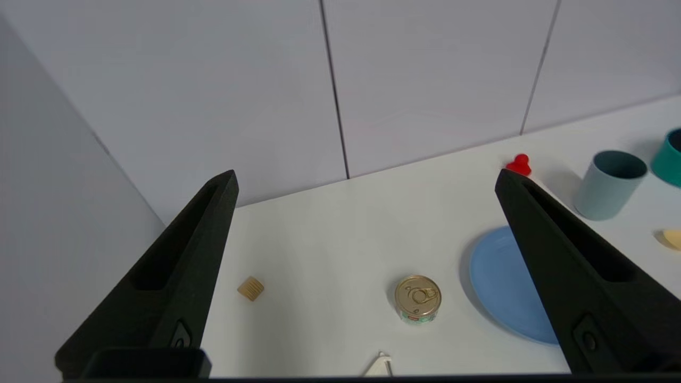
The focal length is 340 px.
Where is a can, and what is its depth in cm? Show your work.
Pixel: (417, 291)
Edge pixels: (417, 275), (417, 323)
Apparent size = 323 - 275 = 48 px
True size ≈ 6.8 cm
Depth = focal length × true size / apparent size = 340 × 6.8 / 48 = 48.2 cm
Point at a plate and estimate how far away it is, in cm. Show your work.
Pixel: (502, 282)
Edge pixels: (483, 237), (524, 336)
Apparent size = √((524 - 483)² + (336 - 237)²) = 107 px
True size ≈ 15.6 cm
Depth = focal length × true size / apparent size = 340 × 15.6 / 107 = 49.6 cm
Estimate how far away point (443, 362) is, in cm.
45.5
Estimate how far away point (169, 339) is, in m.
0.070
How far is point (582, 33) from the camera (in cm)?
62.2
